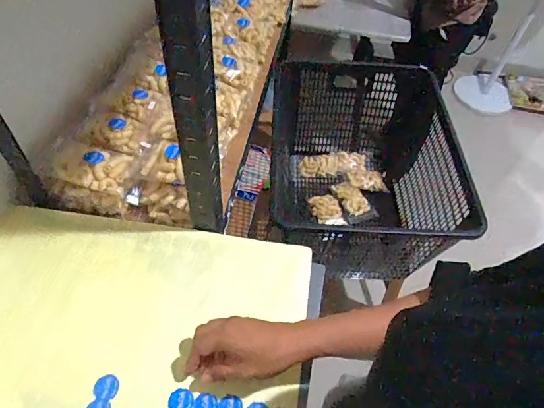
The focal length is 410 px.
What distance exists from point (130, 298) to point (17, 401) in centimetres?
16.7

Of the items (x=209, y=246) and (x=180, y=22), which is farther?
(x=209, y=246)

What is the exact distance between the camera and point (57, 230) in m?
0.609

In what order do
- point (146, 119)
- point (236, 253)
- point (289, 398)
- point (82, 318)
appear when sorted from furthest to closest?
point (146, 119)
point (236, 253)
point (82, 318)
point (289, 398)

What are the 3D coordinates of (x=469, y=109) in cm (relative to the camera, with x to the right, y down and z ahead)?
(98.6, -47.5, 202.4)

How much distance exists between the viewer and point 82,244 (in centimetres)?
57.3

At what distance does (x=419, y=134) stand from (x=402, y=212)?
23.9 cm

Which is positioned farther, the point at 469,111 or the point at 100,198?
the point at 469,111

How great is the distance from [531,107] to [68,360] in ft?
7.453

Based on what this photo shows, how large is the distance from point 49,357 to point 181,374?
167mm

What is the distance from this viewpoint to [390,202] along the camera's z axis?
1.133m

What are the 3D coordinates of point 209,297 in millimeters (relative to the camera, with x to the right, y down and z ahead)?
(-91, 136, 589)

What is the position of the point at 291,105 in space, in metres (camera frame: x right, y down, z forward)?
(0.054, -0.275, 1.135)

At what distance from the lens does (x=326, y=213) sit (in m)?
1.095

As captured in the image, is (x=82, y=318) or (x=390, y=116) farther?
(x=390, y=116)

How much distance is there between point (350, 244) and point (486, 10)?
0.827 m

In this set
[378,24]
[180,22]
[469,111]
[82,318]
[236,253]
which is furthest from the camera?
[469,111]

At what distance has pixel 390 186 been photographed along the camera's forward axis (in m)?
1.171

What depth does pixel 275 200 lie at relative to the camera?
3.699ft

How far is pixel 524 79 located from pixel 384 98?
4.729 feet

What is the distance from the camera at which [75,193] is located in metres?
0.608

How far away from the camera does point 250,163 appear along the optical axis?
3.893 feet

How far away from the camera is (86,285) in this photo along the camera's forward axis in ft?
1.822
